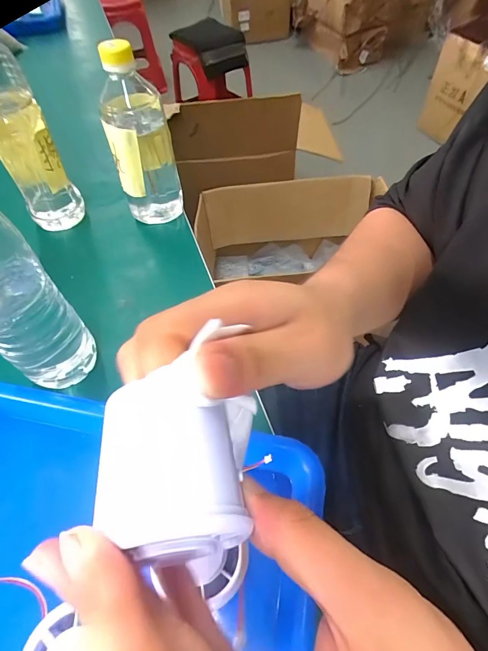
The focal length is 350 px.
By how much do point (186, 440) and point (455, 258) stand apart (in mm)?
239

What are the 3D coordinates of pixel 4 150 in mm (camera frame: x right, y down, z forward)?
(-255, -186, 377)

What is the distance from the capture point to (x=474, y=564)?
0.24 m

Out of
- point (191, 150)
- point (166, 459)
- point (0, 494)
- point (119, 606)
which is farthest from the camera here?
point (191, 150)

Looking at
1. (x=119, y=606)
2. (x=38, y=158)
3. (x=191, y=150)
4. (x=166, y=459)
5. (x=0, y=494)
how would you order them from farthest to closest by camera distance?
(x=191, y=150), (x=38, y=158), (x=0, y=494), (x=166, y=459), (x=119, y=606)

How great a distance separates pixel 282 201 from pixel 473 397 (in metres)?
0.86

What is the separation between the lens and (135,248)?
432 mm

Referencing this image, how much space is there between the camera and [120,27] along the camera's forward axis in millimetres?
1535

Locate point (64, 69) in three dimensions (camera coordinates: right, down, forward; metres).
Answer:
(-0.369, -0.526, 0.727)

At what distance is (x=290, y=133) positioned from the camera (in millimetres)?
1054

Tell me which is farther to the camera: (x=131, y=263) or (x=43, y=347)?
(x=131, y=263)

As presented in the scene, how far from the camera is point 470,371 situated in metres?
0.27

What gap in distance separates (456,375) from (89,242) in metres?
0.42

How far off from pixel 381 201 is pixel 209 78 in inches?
68.11

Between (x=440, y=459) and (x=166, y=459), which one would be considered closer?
(x=166, y=459)

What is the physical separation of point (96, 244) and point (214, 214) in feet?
2.07

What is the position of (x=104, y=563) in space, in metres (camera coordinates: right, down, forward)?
(-0.038, 0.064, 0.096)

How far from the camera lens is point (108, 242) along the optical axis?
43.3cm

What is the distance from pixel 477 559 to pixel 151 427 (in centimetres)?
24.9

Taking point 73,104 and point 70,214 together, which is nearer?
point 70,214

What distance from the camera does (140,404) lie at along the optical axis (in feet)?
0.43

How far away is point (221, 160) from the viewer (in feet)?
3.62

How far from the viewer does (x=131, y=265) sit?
16.52 inches
